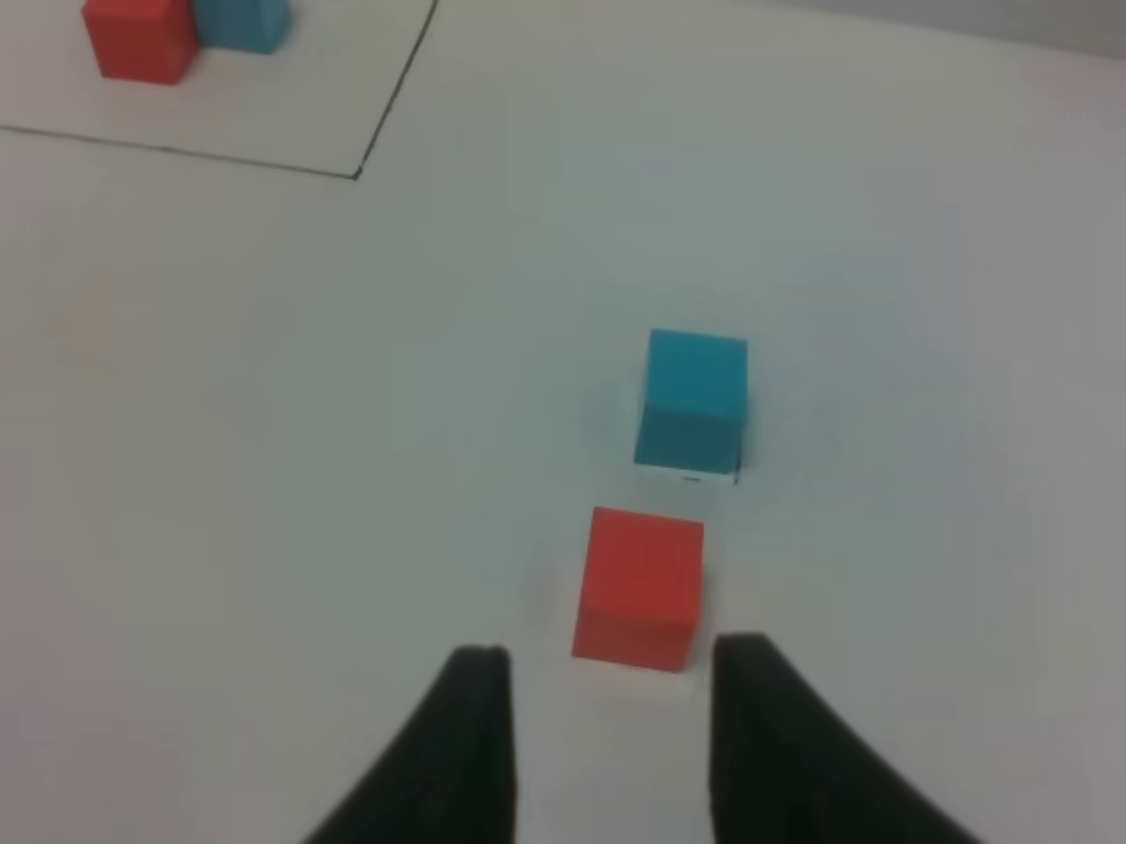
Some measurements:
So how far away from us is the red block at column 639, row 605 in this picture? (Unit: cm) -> around 34.2 centimetres
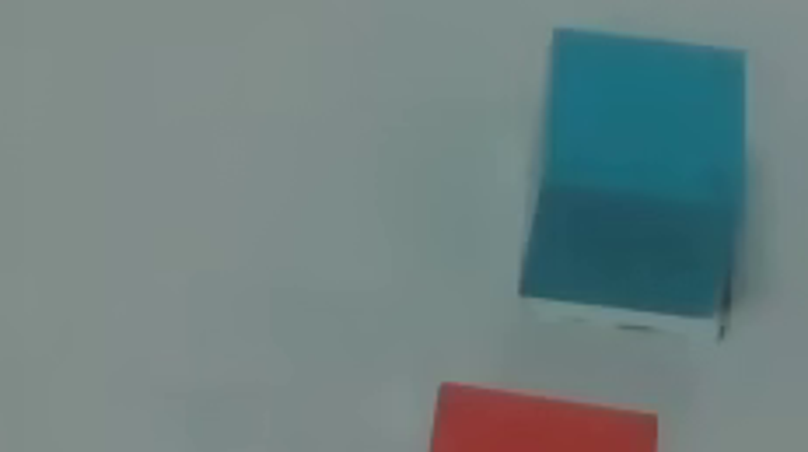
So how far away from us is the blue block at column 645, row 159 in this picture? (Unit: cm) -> around 40.4 centimetres
